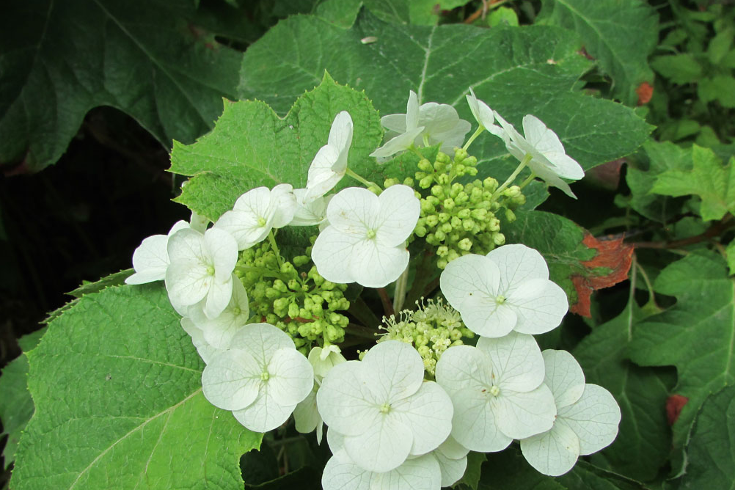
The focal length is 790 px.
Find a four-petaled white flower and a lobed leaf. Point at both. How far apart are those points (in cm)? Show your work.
Four-petaled white flower: at (384, 406), depth ≈ 19.9 cm
Lobed leaf: at (121, 433), depth ≈ 23.1 cm
Difference in the image plane ≈ 7.9 cm
Depth difference = 23.1 - 19.9 = 3.2 cm
Total distance = √(difference in the image plane² + depth difference²) = √(7.9² + 3.2²) = 8.5 cm
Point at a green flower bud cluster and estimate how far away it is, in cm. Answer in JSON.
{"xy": [461, 207], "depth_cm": 21.9}
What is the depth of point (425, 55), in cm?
31.9
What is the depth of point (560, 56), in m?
0.32
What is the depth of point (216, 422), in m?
0.23
